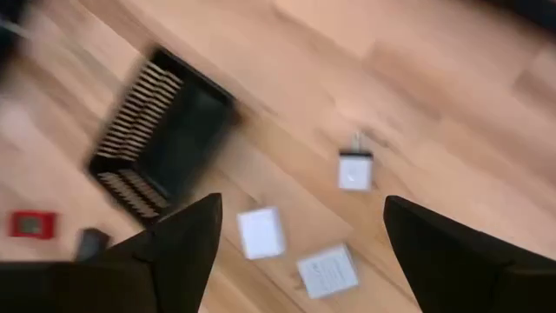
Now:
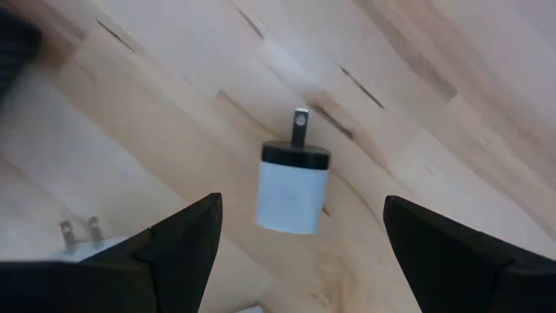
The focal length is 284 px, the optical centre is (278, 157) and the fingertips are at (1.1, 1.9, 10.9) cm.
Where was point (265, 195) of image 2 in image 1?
[341, 173]
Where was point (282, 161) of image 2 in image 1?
[348, 155]
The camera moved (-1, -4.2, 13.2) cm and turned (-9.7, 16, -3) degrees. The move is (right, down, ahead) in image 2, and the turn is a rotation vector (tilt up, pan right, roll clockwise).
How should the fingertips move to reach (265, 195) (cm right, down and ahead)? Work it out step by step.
In image 1: (341, 173)
Lens distortion: small
Corrected for the turn = (341, 173) rotated by (9.7, -16, 3) degrees = (261, 126)
Parallax in y = 126 - 195 = -69 px
Pixels from centre = 126 - 157 = -31 px
Depth = (focal length · move down - pixels from centre · move ahead) / parallax = (284 · (-4.2) - (-31) · 13.2) / (-69) = (-1192.8 - (-409.2)) / (-69) = -783.6 / (-69) = 11.4 cm
Right of the camera = (x - centre x) · depth / focal length = (265 - 278) · 11.4 / 284 = -0.5 cm
Down from the camera = (y - centre y) · depth / focal length = (195 - 157) · 11.4 / 284 = 1.5 cm
From the fingertips = (right, down, depth) - fingertips = (-0.5, 1.5, 11.4) - (1.1, 1.9, 10.9) = (-1.6, -0.4, 0.5) cm
Between the fingers? yes
